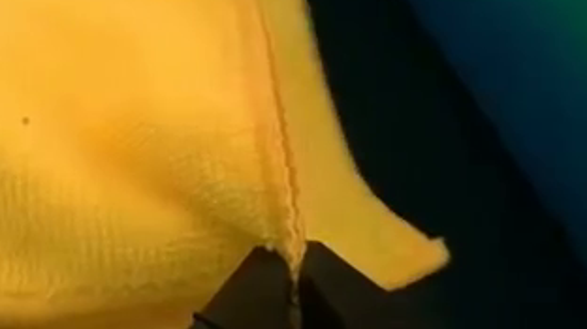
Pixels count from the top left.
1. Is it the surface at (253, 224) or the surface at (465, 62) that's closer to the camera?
the surface at (253, 224)
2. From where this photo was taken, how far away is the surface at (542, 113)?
16.5 centimetres
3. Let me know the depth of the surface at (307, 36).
18.0 centimetres
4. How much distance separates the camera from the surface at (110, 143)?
12.8 centimetres
